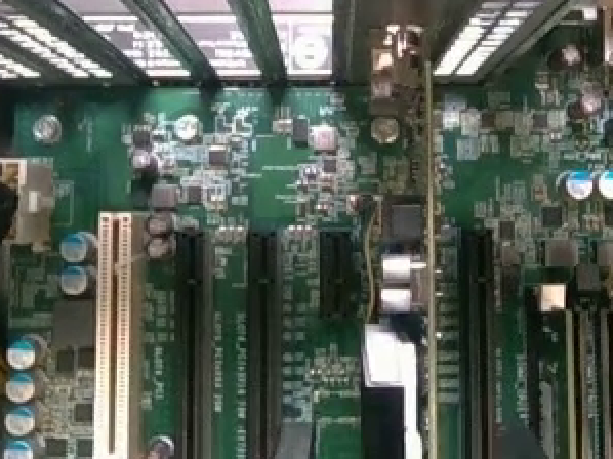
Prompt: How far does the camera sit from the surface at (121,128)? Measure in cm. Round it. Don't use digits.
Response: twenty-four centimetres

Prompt: Give me the depth of the surface at (42,144). Measure in cm. Round it. Don't use digits.
Response: twenty-four centimetres

Prompt: How much distance lies between the surface at (255,298) and the surface at (42,144), point to point? Measure in cm. Round it. Don't use digits.
Response: eight centimetres

Prompt: How far off is the surface at (294,234) from whoever took this picture? Measure in cm. Round it. Don't use digits.
Response: twenty-four centimetres

Prompt: Could you estimate how far the surface at (255,298) is from the camera? Measure in cm. Round it. Don't use digits.
Response: twenty-four centimetres

